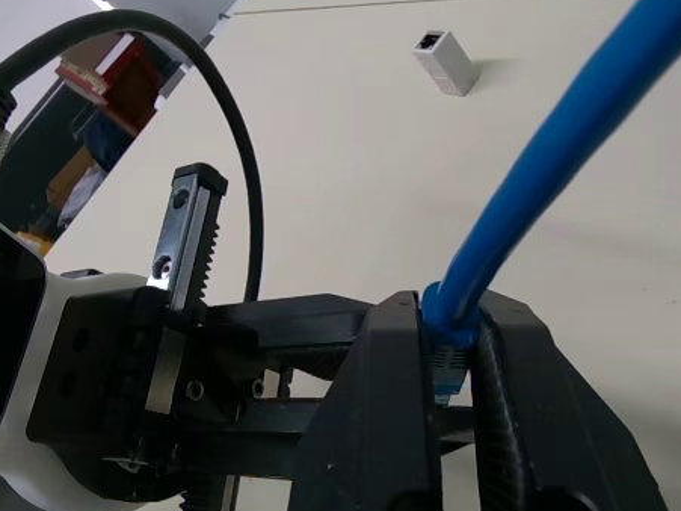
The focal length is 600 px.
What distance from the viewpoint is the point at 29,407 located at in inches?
5.21

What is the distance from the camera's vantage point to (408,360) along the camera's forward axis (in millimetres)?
73

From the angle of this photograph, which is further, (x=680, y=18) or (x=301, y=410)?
(x=301, y=410)

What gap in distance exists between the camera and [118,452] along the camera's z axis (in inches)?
5.49

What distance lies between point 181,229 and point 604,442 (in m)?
0.134

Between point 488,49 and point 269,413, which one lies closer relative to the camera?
point 269,413

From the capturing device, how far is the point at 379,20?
0.437 meters

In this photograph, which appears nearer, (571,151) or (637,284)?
(571,151)

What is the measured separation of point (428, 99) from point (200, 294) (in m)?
0.232

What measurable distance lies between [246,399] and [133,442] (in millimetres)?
32

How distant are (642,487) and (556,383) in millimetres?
14

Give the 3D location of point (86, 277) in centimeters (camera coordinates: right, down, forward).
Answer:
(-6.1, 0.5, 14.7)

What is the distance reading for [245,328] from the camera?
152mm

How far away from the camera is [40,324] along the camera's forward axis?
0.440 feet

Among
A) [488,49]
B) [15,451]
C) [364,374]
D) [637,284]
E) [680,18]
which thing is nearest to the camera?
[680,18]

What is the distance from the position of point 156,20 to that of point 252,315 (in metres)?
0.096

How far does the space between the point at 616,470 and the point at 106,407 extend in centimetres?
11.5

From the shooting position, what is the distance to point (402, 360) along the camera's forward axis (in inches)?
2.87

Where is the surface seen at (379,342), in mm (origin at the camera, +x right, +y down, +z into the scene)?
(5, 11, 76)

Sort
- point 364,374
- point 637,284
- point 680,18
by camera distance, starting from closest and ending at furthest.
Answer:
point 680,18 → point 364,374 → point 637,284

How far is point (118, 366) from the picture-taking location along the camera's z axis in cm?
14.4

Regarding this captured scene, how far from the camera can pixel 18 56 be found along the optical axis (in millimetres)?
143

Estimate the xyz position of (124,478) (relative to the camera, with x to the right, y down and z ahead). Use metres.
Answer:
(-0.053, 0.055, 0.149)
